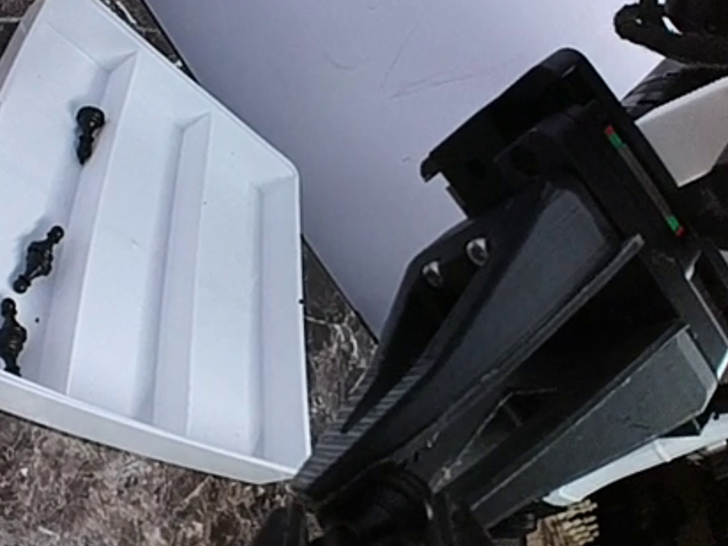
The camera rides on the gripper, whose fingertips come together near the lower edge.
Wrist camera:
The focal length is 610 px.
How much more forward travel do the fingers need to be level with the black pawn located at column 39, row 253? roughly 7.8 in
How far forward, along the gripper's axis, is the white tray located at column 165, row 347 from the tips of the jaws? roughly 9.0 in
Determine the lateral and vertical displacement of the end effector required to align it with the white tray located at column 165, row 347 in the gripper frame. left 4.8 in / down 5.4 in
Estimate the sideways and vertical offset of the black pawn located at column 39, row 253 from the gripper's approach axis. left 6.8 in / down 2.2 in
